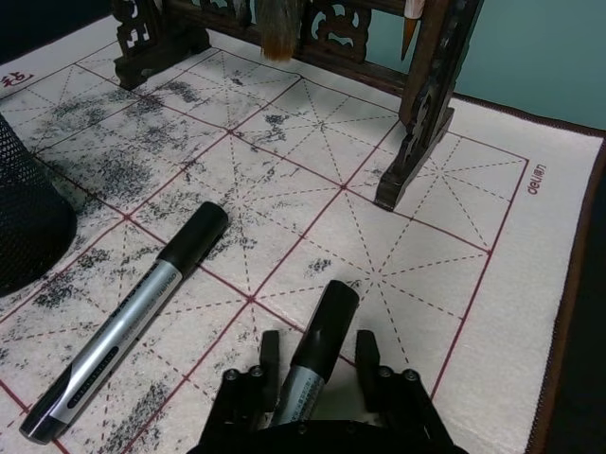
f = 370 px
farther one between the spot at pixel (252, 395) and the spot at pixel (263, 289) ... the spot at pixel (263, 289)
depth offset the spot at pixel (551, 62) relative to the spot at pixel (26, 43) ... -10 cm
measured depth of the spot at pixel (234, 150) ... 28 cm
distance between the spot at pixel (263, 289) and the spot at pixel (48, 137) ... 22 cm
